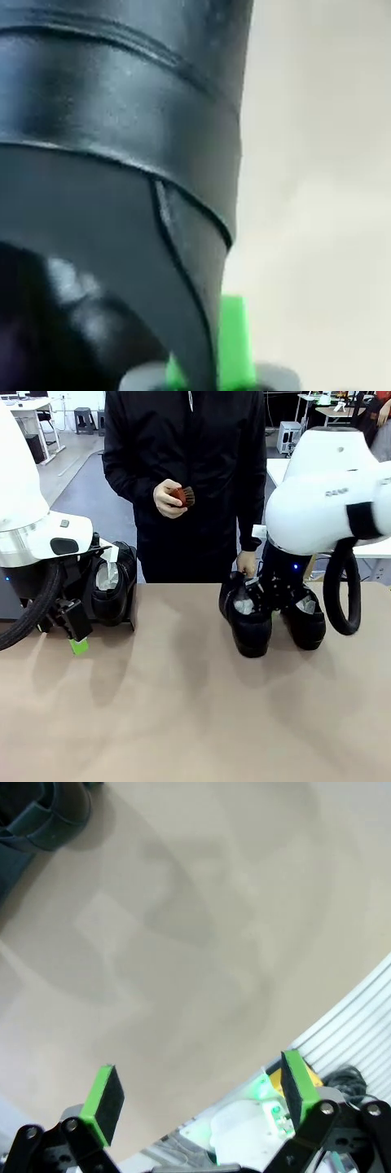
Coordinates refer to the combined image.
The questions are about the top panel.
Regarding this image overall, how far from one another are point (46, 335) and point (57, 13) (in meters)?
0.08

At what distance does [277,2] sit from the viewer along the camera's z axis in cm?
25.7

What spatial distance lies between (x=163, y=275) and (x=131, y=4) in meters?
0.05

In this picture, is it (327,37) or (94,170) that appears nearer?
(94,170)

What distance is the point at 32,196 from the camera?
3.64 inches

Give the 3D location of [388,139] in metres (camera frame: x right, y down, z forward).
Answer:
(0.095, -0.027, 0.278)

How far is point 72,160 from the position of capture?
0.312ft

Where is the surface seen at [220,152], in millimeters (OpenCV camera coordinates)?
(5, -8, 111)

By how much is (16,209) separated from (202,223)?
0.111ft

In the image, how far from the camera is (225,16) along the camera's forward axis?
112 mm

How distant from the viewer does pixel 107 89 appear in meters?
0.10

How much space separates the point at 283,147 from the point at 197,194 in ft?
0.62

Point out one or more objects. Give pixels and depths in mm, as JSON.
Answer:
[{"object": "shoe", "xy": [99, 10], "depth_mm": 99}]

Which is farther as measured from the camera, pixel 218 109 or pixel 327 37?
pixel 327 37

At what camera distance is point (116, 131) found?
0.318ft

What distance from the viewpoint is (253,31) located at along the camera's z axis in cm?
26.4

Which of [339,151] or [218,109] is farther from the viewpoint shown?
[339,151]

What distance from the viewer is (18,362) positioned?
135 mm
